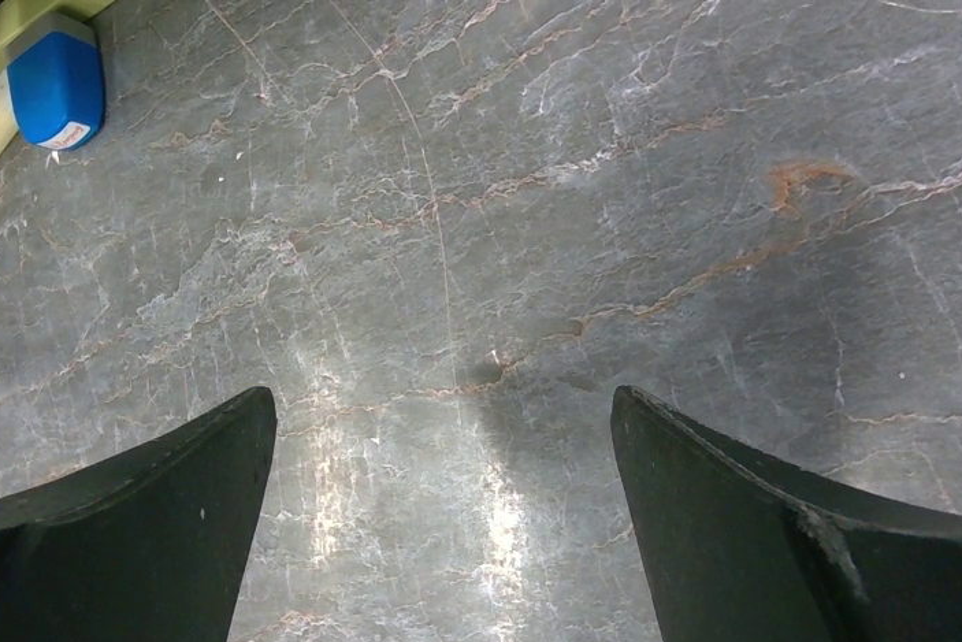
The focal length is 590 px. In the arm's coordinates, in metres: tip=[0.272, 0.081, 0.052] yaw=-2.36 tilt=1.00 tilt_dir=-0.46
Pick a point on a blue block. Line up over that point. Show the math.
Blue block: at (56, 82)
Where the gripper would land: (507, 387)
Error right in the image: about -0.210 m
Error up in the image: about 0.134 m
Image right, in the arm's axes = (cos(yaw), sin(yaw)) = (cos(-2.36), sin(-2.36)) = (-0.710, -0.704)
Image up, in the arm's axes = (-sin(yaw), cos(yaw)) = (0.704, -0.710)
Move = error right * image right + error up * image up = -0.210 * (-0.710, -0.704) + 0.134 * (0.704, -0.710) = (0.243, 0.053) m
Target = tip + move = (0.272, 0.081) + (0.243, 0.053) = (0.515, 0.134) m
Length of the move = sqrt(0.243^2 + 0.053^2) = 0.249 m
Lined up before the move (within 0.02 m)? 0.249 >= 0.02, so no
